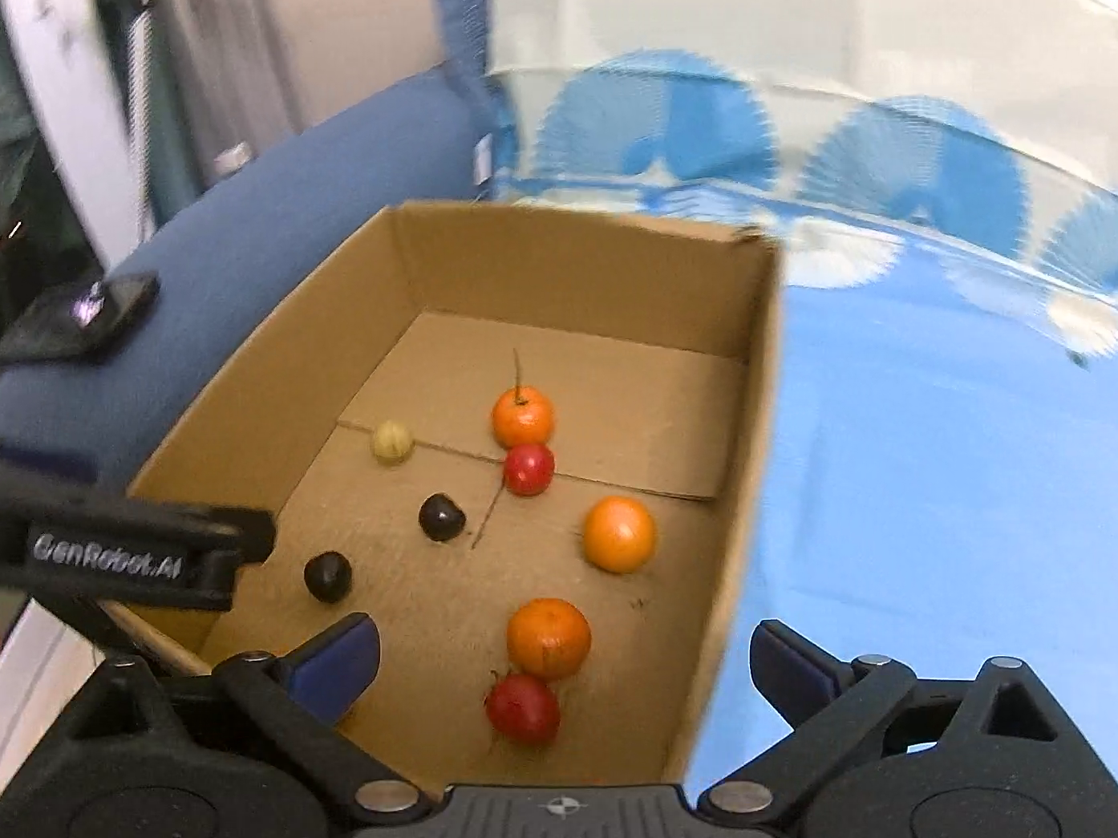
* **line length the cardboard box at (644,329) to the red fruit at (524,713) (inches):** 11
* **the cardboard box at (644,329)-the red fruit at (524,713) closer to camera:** red fruit
